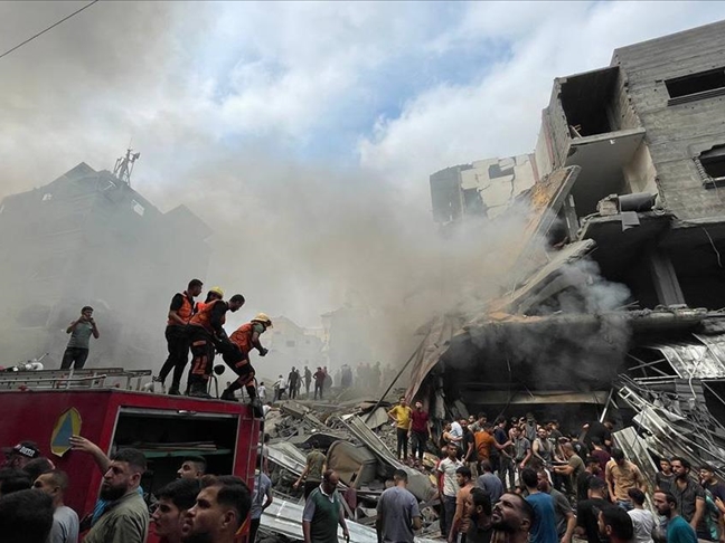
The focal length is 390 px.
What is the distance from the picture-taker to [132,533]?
2.12 m

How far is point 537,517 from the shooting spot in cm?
388

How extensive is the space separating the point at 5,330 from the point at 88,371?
2455cm

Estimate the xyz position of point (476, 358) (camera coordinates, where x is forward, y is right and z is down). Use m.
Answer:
(11.55, 3.19, 2.50)

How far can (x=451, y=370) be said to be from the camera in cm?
1184

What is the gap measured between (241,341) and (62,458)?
102 inches

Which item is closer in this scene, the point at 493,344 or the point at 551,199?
the point at 493,344

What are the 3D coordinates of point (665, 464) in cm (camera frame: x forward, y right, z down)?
(594, 424, 274)

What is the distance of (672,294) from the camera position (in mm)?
12210

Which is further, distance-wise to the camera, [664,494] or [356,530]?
[356,530]

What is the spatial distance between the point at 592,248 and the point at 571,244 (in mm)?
1043

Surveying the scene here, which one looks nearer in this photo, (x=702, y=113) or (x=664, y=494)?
(x=664, y=494)

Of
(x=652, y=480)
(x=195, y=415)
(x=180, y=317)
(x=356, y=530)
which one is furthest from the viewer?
(x=652, y=480)

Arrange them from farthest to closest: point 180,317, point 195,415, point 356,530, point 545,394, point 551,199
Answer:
point 551,199
point 545,394
point 356,530
point 180,317
point 195,415

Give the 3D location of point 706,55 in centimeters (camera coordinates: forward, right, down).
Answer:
(1496, 1205, -766)

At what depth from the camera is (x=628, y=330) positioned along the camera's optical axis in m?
10.7

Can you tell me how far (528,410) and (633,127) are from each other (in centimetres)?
1073

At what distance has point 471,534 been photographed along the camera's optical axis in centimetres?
430

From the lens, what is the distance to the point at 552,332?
10.8 meters

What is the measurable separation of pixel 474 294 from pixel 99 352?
75.2 ft

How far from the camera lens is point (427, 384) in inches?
435

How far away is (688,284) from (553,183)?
17.7ft

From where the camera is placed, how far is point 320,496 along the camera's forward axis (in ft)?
13.6
